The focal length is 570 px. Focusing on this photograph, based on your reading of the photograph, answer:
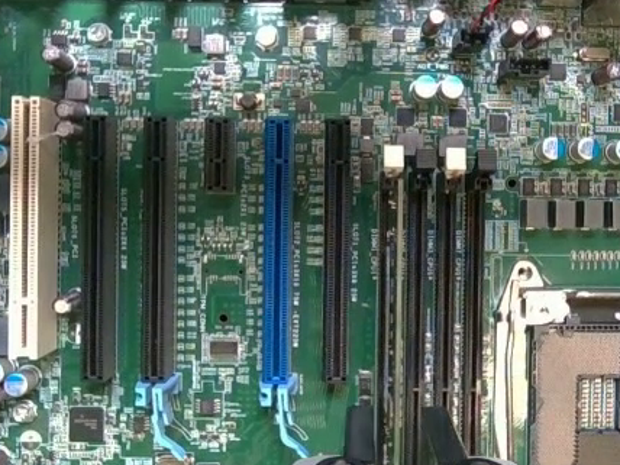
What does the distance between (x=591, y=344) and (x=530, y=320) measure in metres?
0.025

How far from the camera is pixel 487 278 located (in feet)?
0.665

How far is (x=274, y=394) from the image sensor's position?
0.646 feet

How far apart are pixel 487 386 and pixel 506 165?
8.0 centimetres

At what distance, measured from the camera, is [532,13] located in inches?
7.79

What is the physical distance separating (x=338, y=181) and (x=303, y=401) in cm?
8.0

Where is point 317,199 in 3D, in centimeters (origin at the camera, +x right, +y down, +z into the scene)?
(0.3, -1.2, 20.4)

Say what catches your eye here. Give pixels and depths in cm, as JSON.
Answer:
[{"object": "CPU socket", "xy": [600, 394], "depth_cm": 20.2}]

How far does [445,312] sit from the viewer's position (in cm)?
20.3

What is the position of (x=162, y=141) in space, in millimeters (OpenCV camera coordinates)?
(-49, -31, 196)

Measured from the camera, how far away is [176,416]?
0.687ft

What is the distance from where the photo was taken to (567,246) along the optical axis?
0.201 m

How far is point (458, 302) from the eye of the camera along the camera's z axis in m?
0.202

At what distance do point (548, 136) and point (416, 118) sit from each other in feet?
0.160

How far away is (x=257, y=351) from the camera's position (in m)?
0.207
